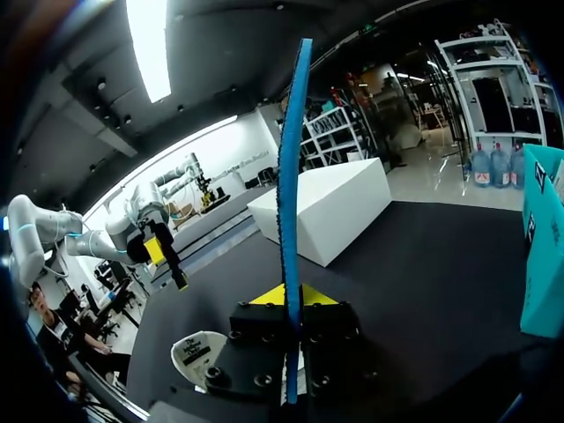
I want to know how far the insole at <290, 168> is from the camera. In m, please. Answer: 0.072 metres
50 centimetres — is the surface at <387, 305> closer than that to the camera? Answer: yes
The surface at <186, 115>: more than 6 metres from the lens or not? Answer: no
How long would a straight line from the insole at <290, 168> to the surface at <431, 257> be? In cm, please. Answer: 33.1 centimetres
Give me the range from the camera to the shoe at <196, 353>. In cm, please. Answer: 12.5 centimetres
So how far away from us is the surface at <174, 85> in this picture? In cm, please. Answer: 243.1 centimetres
